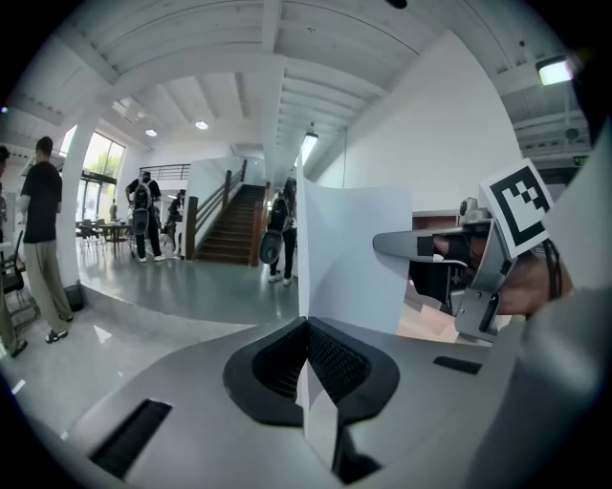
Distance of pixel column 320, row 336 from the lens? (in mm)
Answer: 84
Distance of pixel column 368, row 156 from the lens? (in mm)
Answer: 1465
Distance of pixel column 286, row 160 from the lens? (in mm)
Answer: 3516
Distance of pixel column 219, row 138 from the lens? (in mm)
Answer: 3152
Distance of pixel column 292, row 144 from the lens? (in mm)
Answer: 2718
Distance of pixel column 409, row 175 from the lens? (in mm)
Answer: 933
